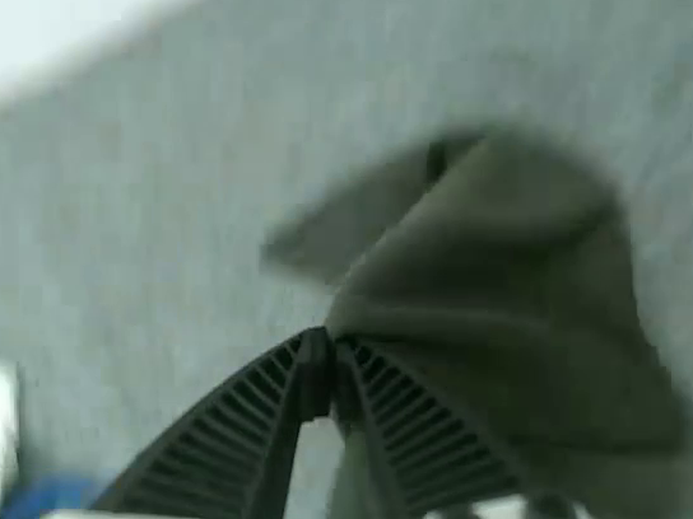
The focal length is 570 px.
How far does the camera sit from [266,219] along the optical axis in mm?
331

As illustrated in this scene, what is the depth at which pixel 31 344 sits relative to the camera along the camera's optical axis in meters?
0.341

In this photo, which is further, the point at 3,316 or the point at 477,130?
the point at 3,316

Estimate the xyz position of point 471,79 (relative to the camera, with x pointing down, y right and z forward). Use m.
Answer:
(-0.104, 0.073, 0.329)

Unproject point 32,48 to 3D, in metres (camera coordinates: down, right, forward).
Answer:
(-0.147, -0.218, 0.405)

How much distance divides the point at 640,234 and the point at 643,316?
0.041 metres

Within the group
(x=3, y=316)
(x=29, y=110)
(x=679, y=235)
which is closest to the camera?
(x=679, y=235)

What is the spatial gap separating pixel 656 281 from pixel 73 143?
1.162ft

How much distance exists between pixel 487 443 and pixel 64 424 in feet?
0.967

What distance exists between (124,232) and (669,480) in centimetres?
30.9

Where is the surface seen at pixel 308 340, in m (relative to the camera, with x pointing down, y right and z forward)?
(0.018, -0.008, 0.128)

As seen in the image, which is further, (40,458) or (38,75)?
(38,75)

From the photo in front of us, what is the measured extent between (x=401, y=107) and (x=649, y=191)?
140mm

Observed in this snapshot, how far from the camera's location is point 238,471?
0.090 metres

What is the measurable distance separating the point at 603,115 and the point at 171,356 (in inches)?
10.55

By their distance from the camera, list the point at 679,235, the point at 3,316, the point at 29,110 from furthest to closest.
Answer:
1. the point at 29,110
2. the point at 3,316
3. the point at 679,235

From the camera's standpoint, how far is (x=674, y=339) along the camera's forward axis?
0.870ft

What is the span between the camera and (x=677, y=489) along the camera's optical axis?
240 mm

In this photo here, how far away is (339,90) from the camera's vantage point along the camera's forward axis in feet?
1.137

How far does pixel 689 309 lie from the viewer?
0.267 metres

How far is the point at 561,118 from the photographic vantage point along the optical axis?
310 mm

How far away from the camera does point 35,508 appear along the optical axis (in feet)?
0.973

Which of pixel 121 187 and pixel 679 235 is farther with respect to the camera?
pixel 121 187
